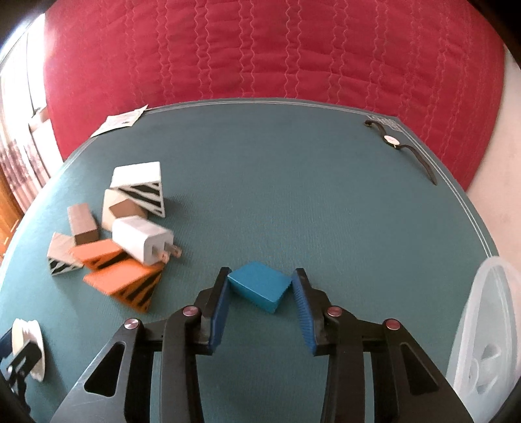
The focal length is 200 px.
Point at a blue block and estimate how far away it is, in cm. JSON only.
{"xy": [260, 286], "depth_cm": 10.9}
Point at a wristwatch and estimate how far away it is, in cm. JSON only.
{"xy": [401, 146], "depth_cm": 25.4}
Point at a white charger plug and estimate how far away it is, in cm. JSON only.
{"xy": [143, 239], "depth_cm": 11.4}
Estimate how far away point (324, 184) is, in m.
0.195
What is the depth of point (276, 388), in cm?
8.6
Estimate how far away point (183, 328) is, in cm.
6.6
